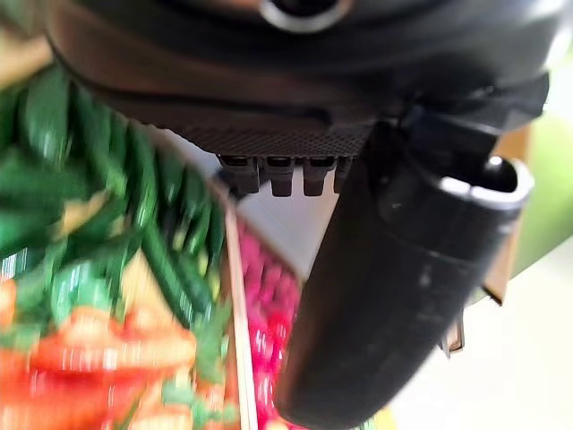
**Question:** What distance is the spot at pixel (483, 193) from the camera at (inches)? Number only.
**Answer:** 1.9

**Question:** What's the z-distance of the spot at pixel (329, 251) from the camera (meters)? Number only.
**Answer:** 0.066

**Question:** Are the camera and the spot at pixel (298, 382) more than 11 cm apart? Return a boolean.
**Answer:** False

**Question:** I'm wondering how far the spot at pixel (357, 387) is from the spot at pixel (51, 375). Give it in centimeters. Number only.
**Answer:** 21.0

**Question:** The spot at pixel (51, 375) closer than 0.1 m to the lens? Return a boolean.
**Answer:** False

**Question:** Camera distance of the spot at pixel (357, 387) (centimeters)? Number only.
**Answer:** 7.3

